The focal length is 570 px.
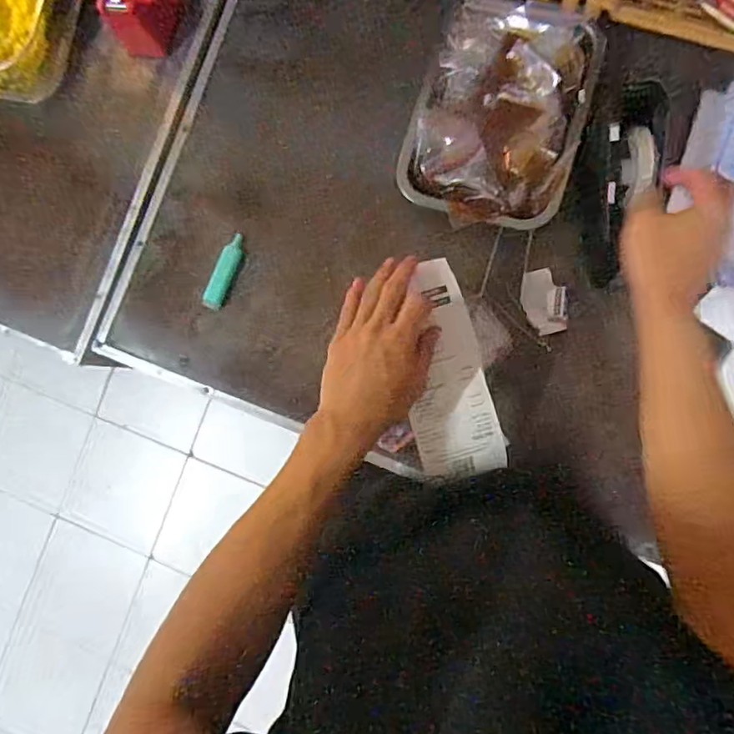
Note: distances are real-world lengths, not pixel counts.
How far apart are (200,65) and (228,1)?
0.093m

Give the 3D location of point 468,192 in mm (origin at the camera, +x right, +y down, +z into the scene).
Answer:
(118, -203, 662)

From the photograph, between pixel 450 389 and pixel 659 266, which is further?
pixel 450 389

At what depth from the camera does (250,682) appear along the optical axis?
1.349 feet

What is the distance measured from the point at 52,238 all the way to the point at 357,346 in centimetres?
58.1

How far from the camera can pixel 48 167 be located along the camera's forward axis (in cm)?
81.9

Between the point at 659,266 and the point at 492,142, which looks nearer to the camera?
the point at 659,266

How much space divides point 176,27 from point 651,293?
691 millimetres

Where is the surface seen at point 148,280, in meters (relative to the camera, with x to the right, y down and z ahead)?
(-0.287, -0.113, 0.746)

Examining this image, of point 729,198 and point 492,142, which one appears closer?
point 729,198

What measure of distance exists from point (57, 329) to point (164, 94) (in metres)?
0.352

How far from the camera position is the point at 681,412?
421 millimetres

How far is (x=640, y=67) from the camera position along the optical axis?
0.665 metres

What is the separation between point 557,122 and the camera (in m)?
0.663

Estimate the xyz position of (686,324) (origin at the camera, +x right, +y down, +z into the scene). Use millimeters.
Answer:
(242, -32, 432)

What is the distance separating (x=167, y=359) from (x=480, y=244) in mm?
421

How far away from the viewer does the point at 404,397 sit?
0.507 m

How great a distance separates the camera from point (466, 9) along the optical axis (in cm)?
68.2

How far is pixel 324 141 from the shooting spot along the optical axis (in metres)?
0.728

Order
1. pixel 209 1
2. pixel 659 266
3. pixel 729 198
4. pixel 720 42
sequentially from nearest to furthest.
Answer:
1. pixel 659 266
2. pixel 729 198
3. pixel 720 42
4. pixel 209 1

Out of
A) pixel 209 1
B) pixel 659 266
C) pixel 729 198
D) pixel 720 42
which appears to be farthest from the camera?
pixel 209 1

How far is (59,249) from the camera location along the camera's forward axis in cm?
82.3

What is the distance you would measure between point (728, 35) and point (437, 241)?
15.52 inches
